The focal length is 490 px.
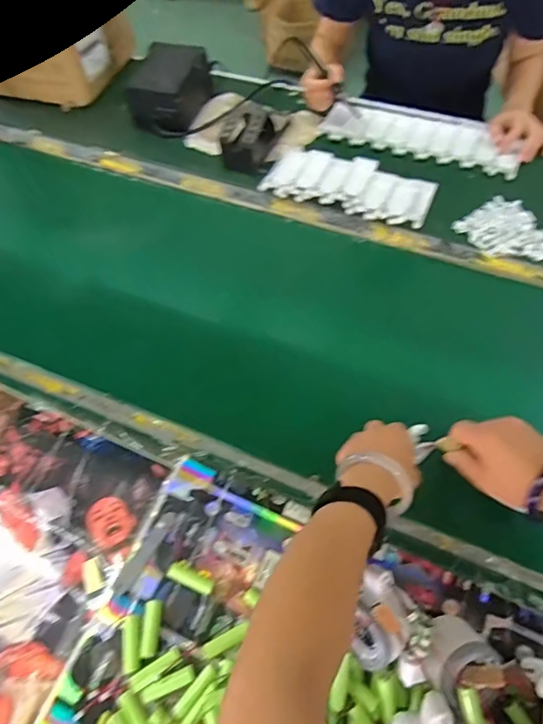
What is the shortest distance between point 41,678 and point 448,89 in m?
1.230

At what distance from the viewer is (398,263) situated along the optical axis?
781mm

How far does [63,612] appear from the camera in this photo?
1.678 feet

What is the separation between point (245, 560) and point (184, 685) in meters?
0.123

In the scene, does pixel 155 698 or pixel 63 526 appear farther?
pixel 63 526

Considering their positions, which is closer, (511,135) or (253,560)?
(253,560)

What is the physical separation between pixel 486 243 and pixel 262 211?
1.188 ft

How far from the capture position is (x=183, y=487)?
1.856ft

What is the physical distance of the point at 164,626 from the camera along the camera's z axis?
0.497 meters

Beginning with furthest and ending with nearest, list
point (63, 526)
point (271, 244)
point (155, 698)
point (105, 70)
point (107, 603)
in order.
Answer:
point (105, 70) > point (271, 244) > point (63, 526) > point (107, 603) > point (155, 698)

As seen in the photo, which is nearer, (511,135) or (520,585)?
(520,585)

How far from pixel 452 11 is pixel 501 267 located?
546 mm

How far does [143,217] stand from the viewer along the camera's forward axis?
0.864 meters

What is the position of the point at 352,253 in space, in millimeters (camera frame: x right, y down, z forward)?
(130, -173, 786)

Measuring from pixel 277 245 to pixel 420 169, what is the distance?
1.018ft

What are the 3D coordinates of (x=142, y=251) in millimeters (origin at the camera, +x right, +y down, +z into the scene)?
(-221, -190, 841)

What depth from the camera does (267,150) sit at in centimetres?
90.8

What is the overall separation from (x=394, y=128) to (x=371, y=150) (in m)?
0.068

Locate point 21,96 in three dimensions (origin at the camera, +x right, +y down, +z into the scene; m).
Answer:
(-0.513, -0.546, 1.007)

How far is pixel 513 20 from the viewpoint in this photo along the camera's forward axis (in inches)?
36.51

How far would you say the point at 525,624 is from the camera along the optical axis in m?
0.478

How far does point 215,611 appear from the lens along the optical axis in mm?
502

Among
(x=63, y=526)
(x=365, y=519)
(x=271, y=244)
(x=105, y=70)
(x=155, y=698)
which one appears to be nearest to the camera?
(x=365, y=519)
